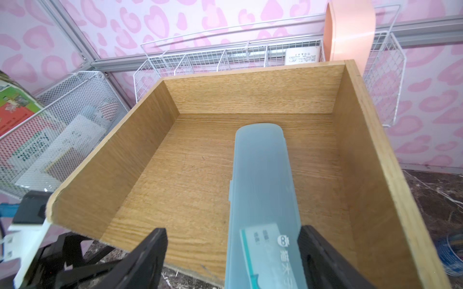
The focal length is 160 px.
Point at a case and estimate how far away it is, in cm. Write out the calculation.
Pixel: (263, 187)
Edges: (230, 206), (297, 206)
Span in pixels = 297 - 230 = 67 px
Actual span ≈ 7.4 cm
Depth = focal length * actual span / span in pixels = 160 * 7.4 / 67 = 17.7 cm
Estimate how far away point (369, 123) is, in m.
0.148
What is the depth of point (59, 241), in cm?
23.0
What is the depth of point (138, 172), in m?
0.271
